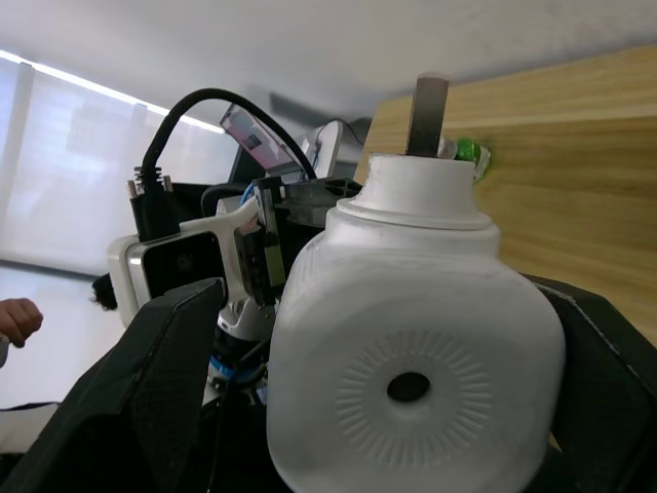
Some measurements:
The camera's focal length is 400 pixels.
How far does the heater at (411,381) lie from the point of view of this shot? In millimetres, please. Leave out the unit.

80

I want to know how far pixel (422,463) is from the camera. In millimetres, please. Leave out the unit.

80

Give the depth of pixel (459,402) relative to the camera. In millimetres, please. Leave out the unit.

78

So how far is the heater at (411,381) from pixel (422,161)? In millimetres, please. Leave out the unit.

43

